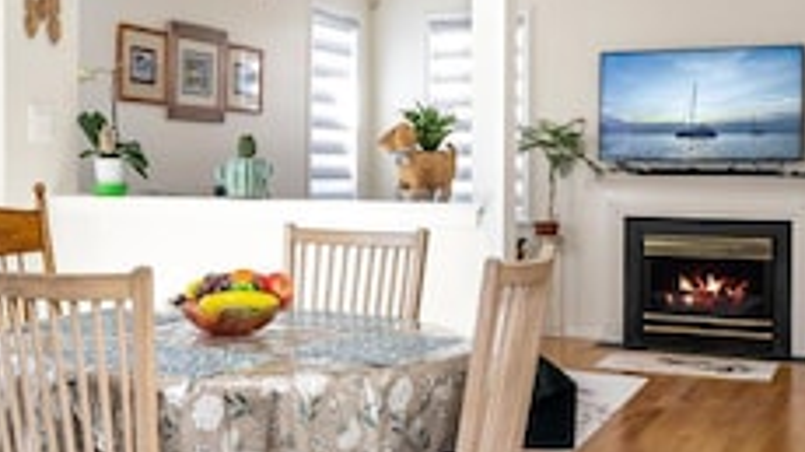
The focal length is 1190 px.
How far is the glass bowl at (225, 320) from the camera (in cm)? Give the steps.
Edge pixels: (180, 314), (281, 313)
Physical size ≈ 22.8 cm
Apparent size = √((281 − 180)² + (314 − 313)²) = 101 px
Depth = focal length × physical size / apparent size = 1190 × 22.8 / 101 = 268.6 cm
